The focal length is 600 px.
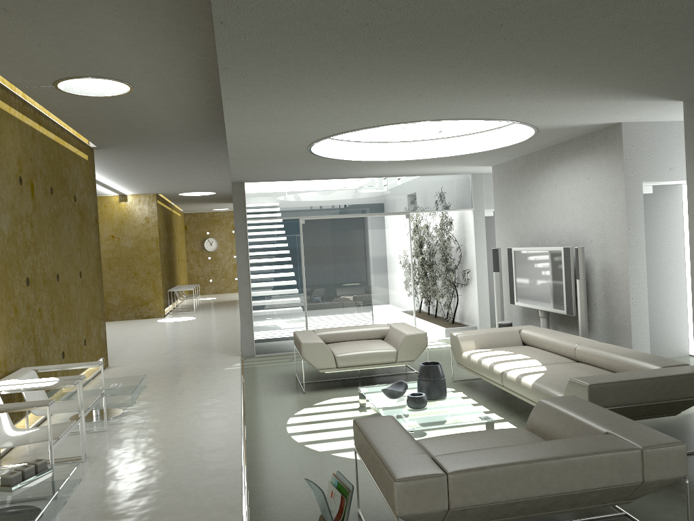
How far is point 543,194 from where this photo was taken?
25.1 ft

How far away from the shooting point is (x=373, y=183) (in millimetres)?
9654

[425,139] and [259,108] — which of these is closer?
[259,108]

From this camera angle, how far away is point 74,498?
4.12m

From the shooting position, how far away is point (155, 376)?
26.9ft

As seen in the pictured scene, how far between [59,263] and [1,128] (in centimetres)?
199

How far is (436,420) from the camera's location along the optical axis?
4.78 meters

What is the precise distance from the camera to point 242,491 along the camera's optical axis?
13.4 ft

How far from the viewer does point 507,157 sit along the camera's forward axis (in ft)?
26.8

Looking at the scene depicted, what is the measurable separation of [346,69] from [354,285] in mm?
6102

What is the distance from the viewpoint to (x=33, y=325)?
6.04 meters

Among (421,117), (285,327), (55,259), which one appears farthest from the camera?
(285,327)

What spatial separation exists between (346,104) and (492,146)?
3249mm

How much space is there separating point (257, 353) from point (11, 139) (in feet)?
15.8

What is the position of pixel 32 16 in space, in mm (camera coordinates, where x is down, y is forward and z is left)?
(-1655, 4083, 2134)

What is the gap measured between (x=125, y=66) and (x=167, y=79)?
1.62ft

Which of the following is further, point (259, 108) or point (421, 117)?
point (421, 117)

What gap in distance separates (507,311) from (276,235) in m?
3.68

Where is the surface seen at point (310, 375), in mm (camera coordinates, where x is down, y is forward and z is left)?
(1467, 7675, 463)

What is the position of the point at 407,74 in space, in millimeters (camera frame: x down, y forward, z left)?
(-1196, 3879, -391)

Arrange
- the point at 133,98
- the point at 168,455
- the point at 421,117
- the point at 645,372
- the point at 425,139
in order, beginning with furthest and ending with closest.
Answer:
the point at 425,139 > the point at 133,98 > the point at 421,117 > the point at 168,455 > the point at 645,372

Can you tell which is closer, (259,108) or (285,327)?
(259,108)

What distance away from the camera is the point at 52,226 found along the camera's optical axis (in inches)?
270
